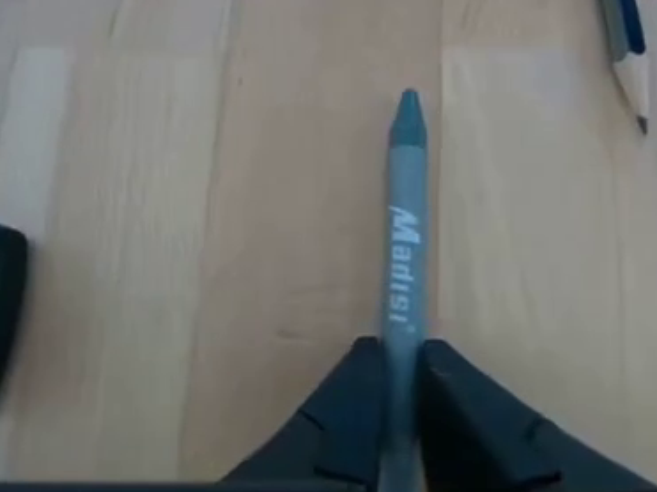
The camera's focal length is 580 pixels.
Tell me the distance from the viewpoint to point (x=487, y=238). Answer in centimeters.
approx. 9.6 cm
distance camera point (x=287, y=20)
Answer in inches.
approx. 4.2 in
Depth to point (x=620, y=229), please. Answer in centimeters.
approx. 9.5 cm
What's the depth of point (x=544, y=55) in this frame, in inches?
approx. 4.0 in
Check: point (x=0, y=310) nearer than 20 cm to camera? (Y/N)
Y
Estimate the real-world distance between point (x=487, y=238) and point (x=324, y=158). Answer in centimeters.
approx. 3.1 cm
